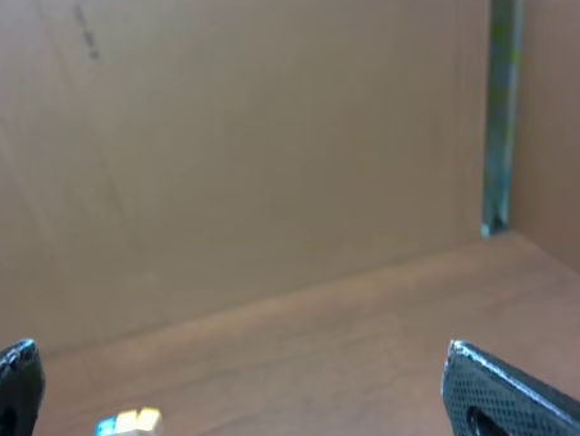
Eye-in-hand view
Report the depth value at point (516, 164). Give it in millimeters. 829 millimeters.
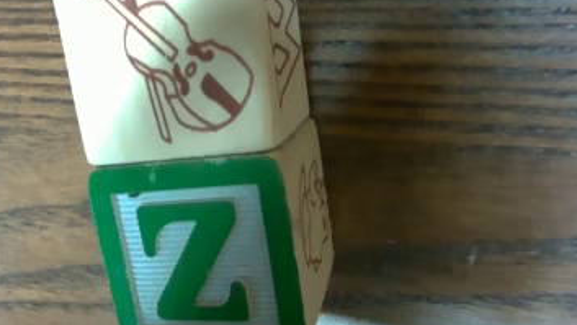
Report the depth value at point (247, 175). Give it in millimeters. 72 millimeters.
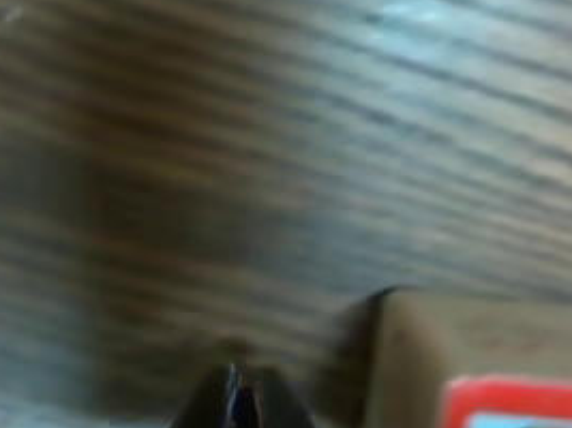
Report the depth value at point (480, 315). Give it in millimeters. 101 millimeters.
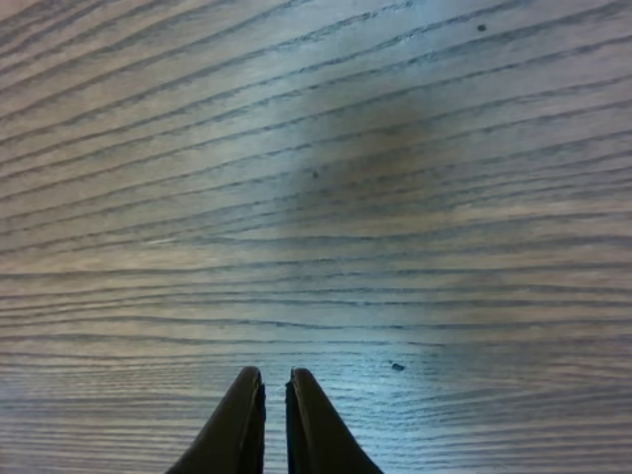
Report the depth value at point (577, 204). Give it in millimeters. 147 millimeters.
